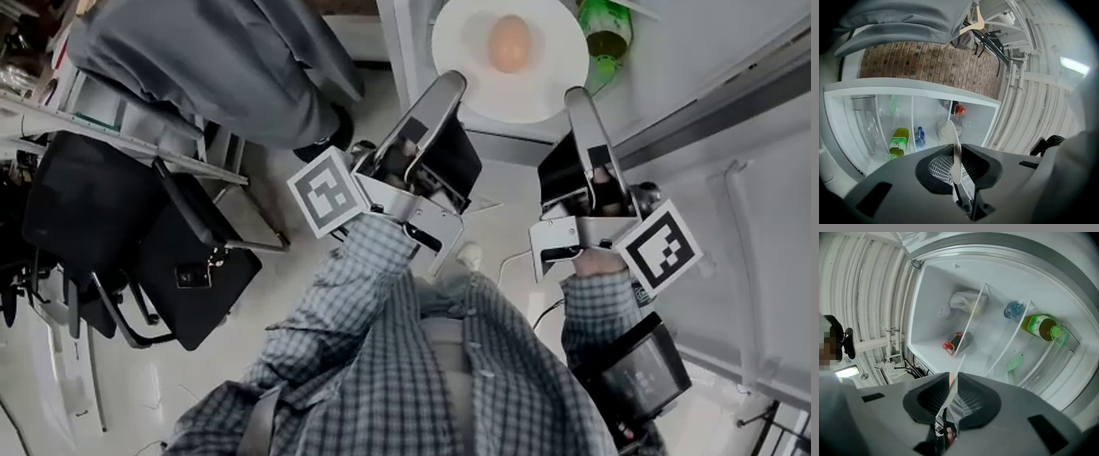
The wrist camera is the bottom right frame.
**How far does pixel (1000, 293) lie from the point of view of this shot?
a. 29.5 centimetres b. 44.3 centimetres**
a

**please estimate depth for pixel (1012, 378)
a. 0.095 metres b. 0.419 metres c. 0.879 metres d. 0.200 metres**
b

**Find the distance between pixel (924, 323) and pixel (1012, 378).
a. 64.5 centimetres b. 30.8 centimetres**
a

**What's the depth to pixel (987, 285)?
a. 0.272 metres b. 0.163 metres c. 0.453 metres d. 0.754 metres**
a

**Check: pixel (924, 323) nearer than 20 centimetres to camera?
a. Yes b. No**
b

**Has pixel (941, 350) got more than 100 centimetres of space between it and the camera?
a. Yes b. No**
b

